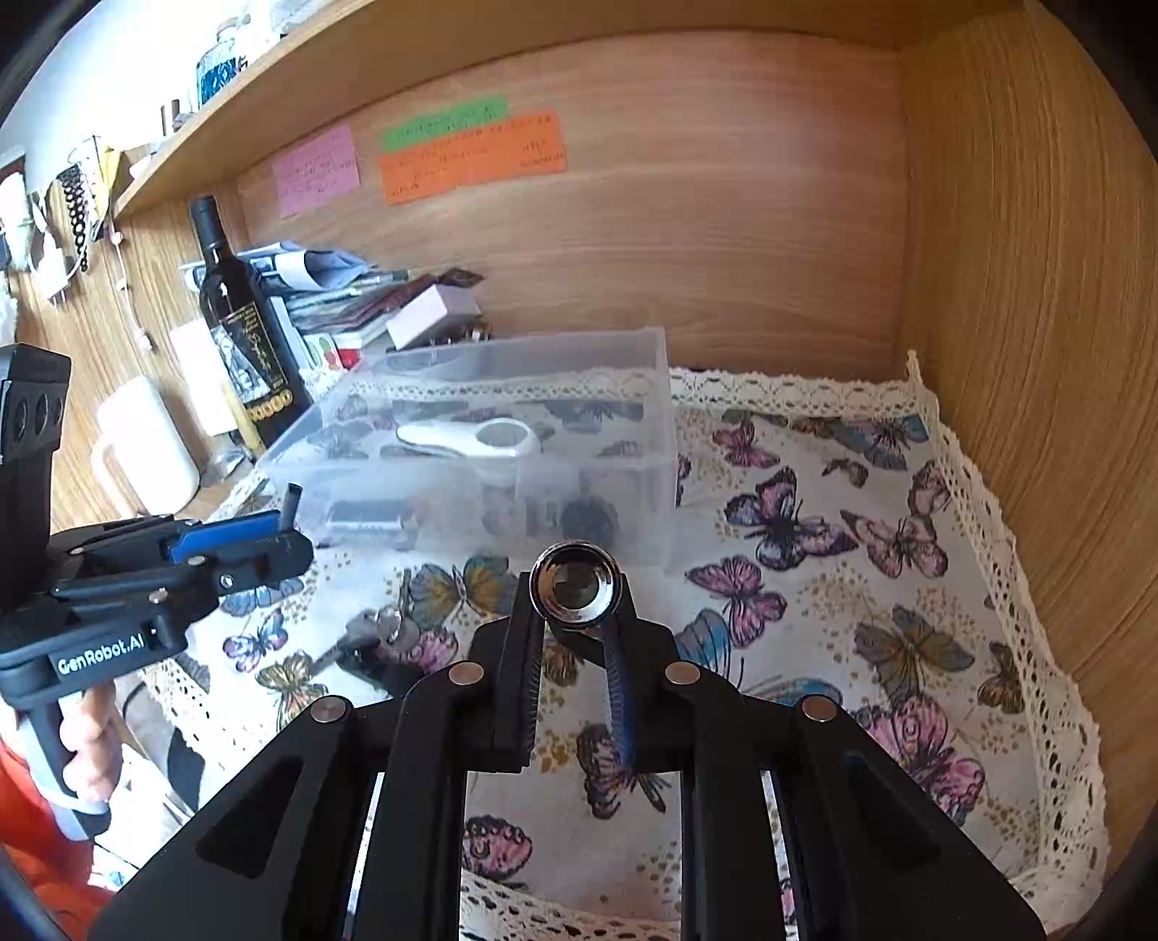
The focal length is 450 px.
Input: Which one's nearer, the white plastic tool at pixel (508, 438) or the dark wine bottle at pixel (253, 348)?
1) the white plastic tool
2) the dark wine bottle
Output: 1
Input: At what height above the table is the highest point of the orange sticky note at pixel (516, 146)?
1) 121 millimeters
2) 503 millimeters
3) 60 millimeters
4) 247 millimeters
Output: 4
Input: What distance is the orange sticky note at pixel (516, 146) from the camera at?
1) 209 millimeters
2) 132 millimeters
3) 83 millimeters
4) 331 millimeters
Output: 4
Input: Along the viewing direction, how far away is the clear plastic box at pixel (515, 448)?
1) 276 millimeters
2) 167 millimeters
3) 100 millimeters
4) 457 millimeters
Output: 1
